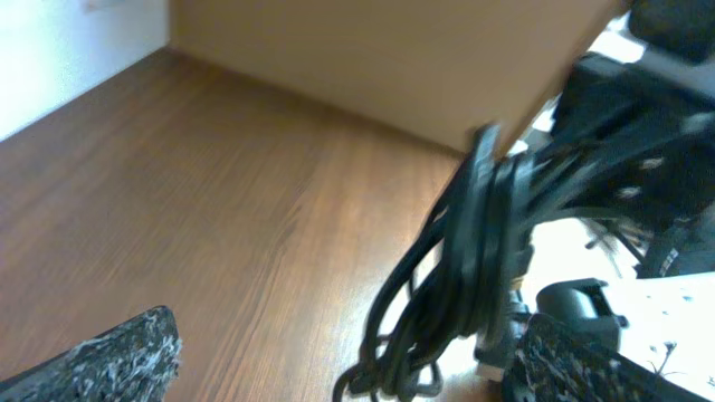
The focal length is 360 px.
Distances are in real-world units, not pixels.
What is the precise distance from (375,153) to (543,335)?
0.71 metres

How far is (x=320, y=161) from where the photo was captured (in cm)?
69.7

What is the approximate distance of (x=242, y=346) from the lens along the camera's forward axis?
0.40m

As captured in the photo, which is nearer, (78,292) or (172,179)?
(78,292)

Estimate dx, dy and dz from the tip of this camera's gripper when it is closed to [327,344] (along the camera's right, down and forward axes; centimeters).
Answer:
(-3.6, 13.9, 34.3)

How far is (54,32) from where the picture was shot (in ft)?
1.72

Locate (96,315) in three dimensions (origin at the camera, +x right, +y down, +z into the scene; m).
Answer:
(-0.277, 0.120, 0.379)

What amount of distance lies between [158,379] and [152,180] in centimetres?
52.2

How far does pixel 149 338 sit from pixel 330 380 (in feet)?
1.22

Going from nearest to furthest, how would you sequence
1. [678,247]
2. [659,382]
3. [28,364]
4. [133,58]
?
[659,382] → [28,364] → [133,58] → [678,247]

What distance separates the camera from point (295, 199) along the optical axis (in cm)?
59.9

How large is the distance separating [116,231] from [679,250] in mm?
2351

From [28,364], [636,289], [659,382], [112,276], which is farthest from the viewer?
[112,276]

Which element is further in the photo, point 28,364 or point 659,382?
point 28,364

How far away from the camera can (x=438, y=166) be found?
82.0 cm

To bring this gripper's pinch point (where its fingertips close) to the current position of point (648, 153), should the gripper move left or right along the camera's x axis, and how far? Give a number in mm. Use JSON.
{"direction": "right", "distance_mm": 138}

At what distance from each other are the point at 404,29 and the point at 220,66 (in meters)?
0.43

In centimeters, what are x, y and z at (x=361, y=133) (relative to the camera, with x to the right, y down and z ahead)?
(0.7, -15.4, 82.0)

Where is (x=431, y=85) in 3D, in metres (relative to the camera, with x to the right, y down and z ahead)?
(0.165, -0.262, 0.816)

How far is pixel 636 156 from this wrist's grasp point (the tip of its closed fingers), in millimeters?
160

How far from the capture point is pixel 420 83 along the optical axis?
815 millimetres

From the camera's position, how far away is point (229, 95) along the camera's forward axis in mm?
763

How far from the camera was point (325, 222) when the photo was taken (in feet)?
1.91

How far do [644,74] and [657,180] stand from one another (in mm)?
54

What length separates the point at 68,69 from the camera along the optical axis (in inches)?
22.52

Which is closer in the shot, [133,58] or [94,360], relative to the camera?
[94,360]

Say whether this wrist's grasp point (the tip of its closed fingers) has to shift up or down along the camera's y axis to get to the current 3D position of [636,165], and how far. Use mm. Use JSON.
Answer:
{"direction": "up", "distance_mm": 51}
